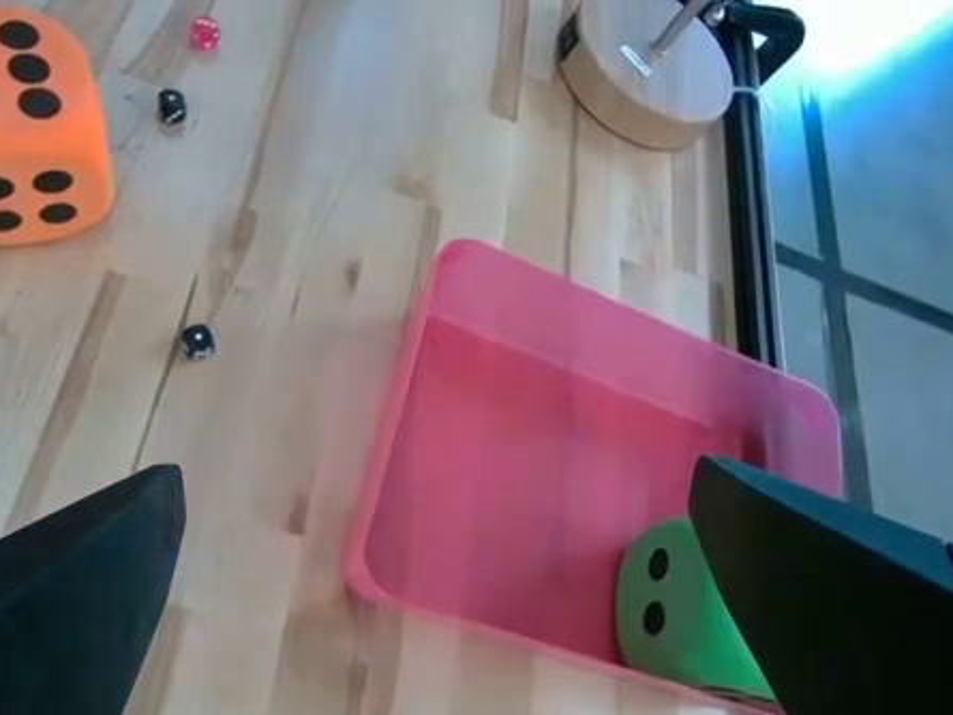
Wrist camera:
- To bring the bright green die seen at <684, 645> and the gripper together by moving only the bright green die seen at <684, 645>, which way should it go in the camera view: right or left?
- left
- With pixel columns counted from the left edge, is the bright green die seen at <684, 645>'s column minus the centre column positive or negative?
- positive
